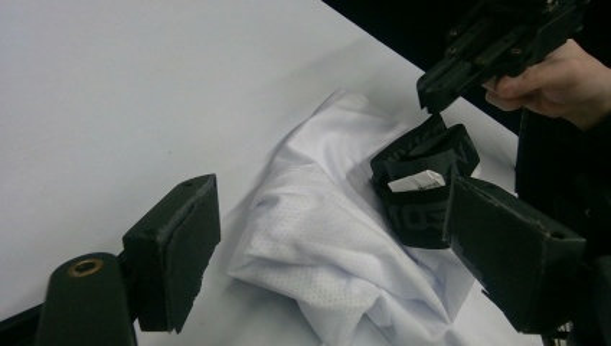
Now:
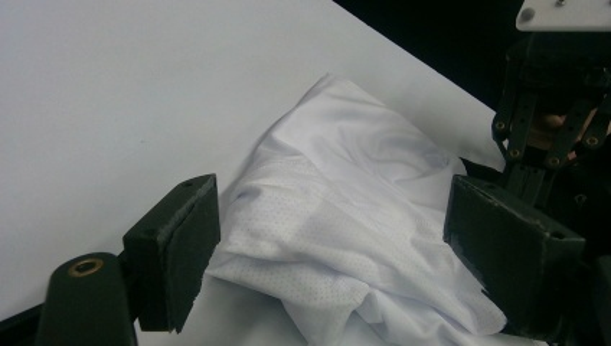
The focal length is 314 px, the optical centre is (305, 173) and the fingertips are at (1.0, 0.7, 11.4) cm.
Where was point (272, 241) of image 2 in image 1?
[290, 245]
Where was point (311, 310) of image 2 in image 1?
[326, 311]
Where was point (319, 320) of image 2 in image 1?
[332, 321]
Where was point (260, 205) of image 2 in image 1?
[278, 212]
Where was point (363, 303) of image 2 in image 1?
[374, 306]
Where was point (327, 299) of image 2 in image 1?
[341, 301]
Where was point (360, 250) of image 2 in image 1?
[371, 253]
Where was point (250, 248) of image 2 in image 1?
[270, 252]
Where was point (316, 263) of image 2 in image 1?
[330, 266]
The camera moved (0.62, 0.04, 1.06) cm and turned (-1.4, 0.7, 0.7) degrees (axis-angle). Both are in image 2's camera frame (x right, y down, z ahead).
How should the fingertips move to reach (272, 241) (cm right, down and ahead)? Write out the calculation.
Same point in image 1: (290, 245)
Lens distortion: small
Without the rotation = (290, 245) rotated by (1.4, -0.7, -0.7) degrees = (287, 237)
Disparity in x = 287 - 272 = 15 px
Pixels from centre = 287 - 305 = -18 px
Depth = (focal length · move right - pixels from centre · move ahead) / disparity = (314 · 0.62 - (-18) · 1.06) / 15 = (194.68 - (-19.08)) / 15 = 213.76 / 15 = 14.3 cm
Right of the camera = (x - centre x) · depth / focal length = (272 - 305) · 14.3 / 314 = -1.5 cm
Down from the camera = (y - centre y) · depth / focal length = (241 - 173) · 14.3 / 314 = 3.1 cm
From the fingertips = (right, down, depth) - fingertips = (-1.5, 3.1, 14.3) - (1.0, 0.7, 11.4) = (-2.5, 2.4, 2.9) cm
Between the fingers? no
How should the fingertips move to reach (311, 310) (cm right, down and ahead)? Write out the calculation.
Same point in image 1: (326, 311)
Lens distortion: small
Without the rotation = (326, 311) rotated by (1.4, -0.7, -0.7) degrees = (324, 302)
Disparity in x = 324 - 311 = 13 px
Pixels from centre = 324 - 305 = 19 px
Depth = (focal length · move right - pixels from centre · move ahead) / disparity = (314 · 0.62 - 19 · 1.06) / 13 = (194.68 - 20.14) / 13 = 174.54 / 13 = 13.4 cm
Right of the camera = (x - centre x) · depth / focal length = (311 - 305) · 13.4 / 314 = 0.3 cm
Down from the camera = (y - centre y) · depth / focal length = (310 - 173) · 13.4 / 314 = 5.8 cm
From the fingertips = (right, down, depth) - fingertips = (0.3, 5.8, 13.4) - (1.0, 0.7, 11.4) = (-0.7, 5.1, 2.0) cm
Between the fingers? no
